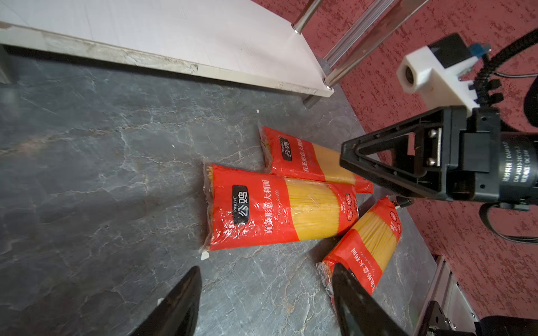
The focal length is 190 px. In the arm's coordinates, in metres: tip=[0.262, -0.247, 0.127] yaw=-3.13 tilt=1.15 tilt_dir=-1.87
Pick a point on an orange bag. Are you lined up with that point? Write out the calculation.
Orange bag: pixel (264, 209)
Where the gripper would land if lowered straight down: (191, 289)
Error right in the picture ≈ 0.060 m
Error up in the picture ≈ 0.076 m
Picture right, in the arm's axes = (cos(yaw), sin(yaw)) = (cos(-3.13), sin(-3.13)) = (-1.000, -0.012)
Picture up, in the arm's axes = (-sin(yaw), cos(yaw)) = (0.012, -1.000)
Move = error right · picture right + error up · picture up = 0.060 · (-1.000, -0.012) + 0.076 · (0.012, -1.000) = (-0.059, -0.077) m
Goal = tip + move = (0.262, -0.247) + (-0.059, -0.077) = (0.203, -0.324) m
Length of the move = √((-0.059)² + (-0.077)²) = 0.097 m
Lined up (within 0.02 m)? 0.097 ≥ 0.02, so no
